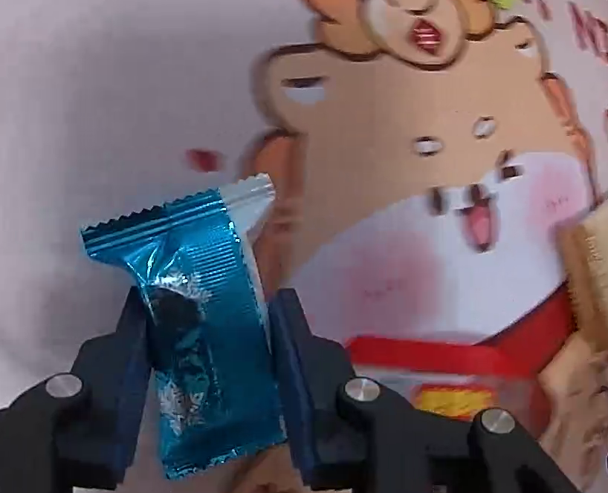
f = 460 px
The blue snack packet at (200, 323) lies at roughly 10.9 cm from the camera.
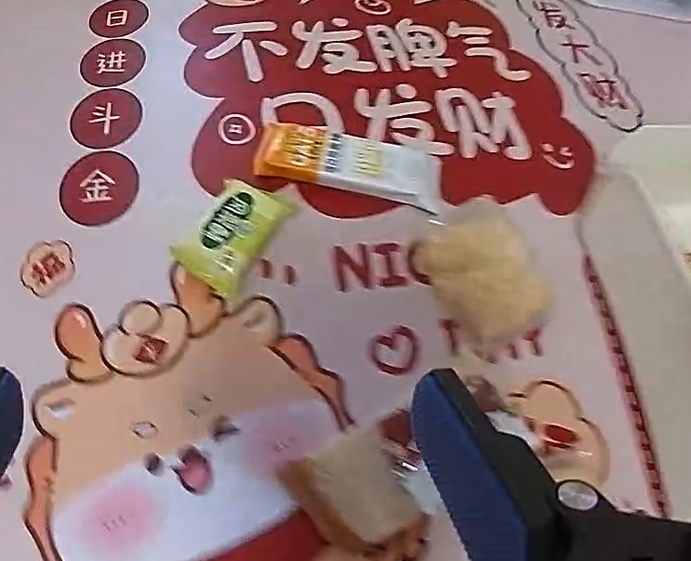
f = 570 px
Point (5, 421) lies at roughly 9.2 cm from the camera.
